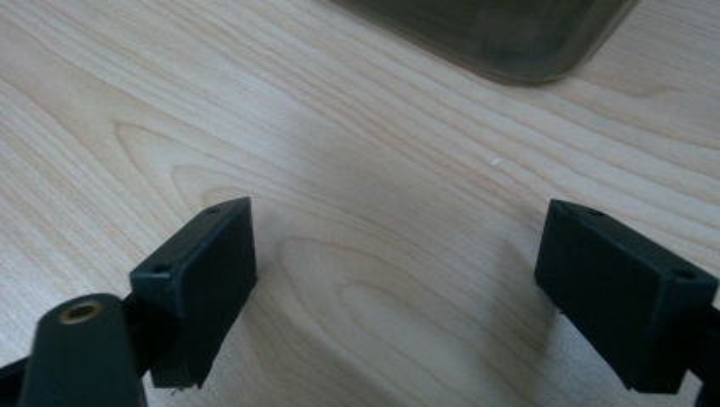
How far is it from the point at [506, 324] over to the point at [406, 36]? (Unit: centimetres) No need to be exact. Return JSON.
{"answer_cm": 11}
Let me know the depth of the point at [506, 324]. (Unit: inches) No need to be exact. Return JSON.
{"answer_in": 4}
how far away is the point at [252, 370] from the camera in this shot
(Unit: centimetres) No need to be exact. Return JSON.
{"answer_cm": 9}
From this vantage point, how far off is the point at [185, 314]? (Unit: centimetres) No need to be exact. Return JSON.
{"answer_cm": 6}
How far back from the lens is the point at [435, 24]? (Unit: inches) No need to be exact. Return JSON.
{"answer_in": 6}
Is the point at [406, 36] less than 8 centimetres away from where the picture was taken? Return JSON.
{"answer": false}
